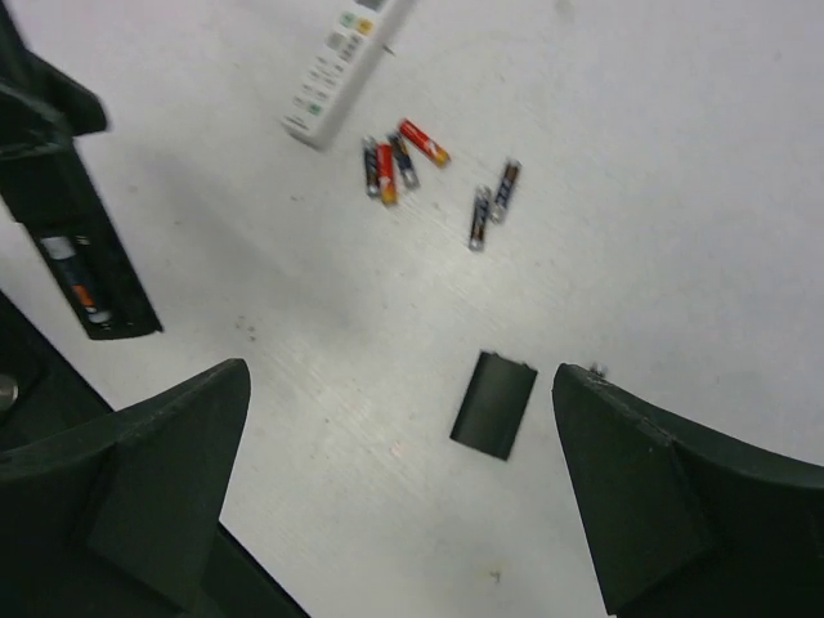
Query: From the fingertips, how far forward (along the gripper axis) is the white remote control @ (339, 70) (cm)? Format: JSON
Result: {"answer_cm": 28.1}
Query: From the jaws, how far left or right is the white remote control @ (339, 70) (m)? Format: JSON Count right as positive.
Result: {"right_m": -0.047}
